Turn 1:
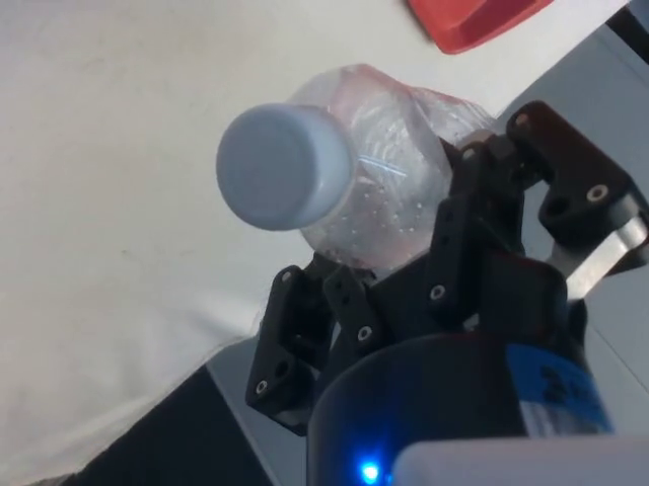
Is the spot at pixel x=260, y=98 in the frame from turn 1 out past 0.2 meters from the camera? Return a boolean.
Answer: True
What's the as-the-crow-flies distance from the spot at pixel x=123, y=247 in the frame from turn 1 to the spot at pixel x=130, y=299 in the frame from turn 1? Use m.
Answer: The segment joining the spot at pixel x=123, y=247 in the frame from turn 1 and the spot at pixel x=130, y=299 in the frame from turn 1 has a length of 0.099 meters.
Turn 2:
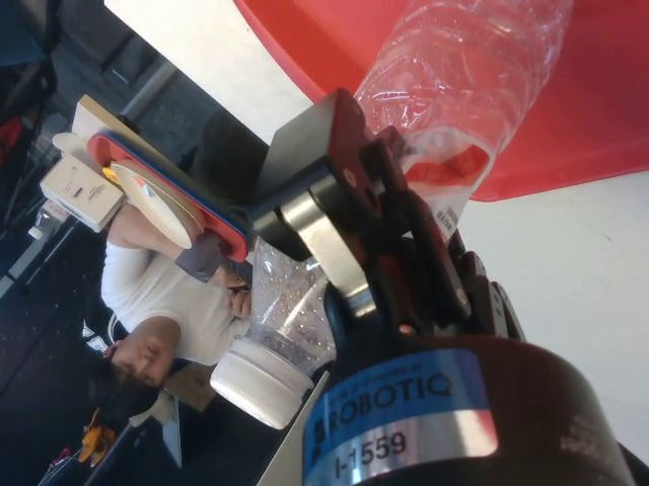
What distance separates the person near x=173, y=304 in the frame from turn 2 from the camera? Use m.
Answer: The camera sees the person near x=173, y=304 in the frame from turn 2 at a depth of 1.949 meters.
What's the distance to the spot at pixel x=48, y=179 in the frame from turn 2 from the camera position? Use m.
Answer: The spot at pixel x=48, y=179 in the frame from turn 2 sits 1.351 meters from the camera.
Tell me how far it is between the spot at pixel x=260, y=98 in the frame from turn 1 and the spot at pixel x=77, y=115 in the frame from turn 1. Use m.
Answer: A string stretched from the spot at pixel x=260, y=98 in the frame from turn 1 to the spot at pixel x=77, y=115 in the frame from turn 1 would measure 0.134 meters.
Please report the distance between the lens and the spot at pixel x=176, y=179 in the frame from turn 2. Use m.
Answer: The distance between the lens and the spot at pixel x=176, y=179 in the frame from turn 2 is 1.216 meters.
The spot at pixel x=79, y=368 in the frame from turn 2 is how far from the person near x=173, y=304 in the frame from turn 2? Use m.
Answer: A string stretched from the person near x=173, y=304 in the frame from turn 2 to the spot at pixel x=79, y=368 in the frame from turn 2 would measure 1.709 meters.
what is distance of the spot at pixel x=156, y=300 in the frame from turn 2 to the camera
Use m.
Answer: The camera's distance to the spot at pixel x=156, y=300 in the frame from turn 2 comes out to 1.934 meters.
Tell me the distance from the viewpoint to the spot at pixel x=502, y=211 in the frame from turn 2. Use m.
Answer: In camera coordinates, the spot at pixel x=502, y=211 in the frame from turn 2 has a depth of 0.483 meters.
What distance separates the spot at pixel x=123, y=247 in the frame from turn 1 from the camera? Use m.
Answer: The camera's distance to the spot at pixel x=123, y=247 in the frame from turn 1 comes out to 0.510 meters.
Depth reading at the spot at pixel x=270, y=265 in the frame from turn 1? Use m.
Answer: The camera is separated from the spot at pixel x=270, y=265 in the frame from turn 1 by 0.723 meters.
